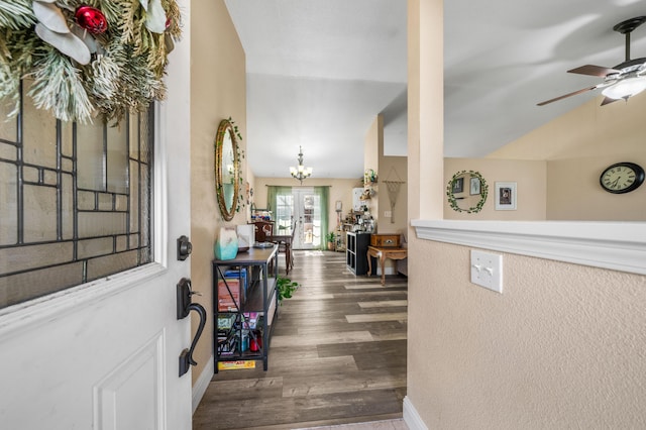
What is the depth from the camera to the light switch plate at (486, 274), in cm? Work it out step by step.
Edge pixels: (471, 249), (501, 293)
True span parallel to the image plane ~ 17.1 cm
Span in pixels = sqrt((501 - 471)**2 + (293 - 249)**2) = 53 px
Focal length ~ 230 px
Distance = focal length * true span / span in pixels = 230 * 17.1 / 53 = 74.2 cm
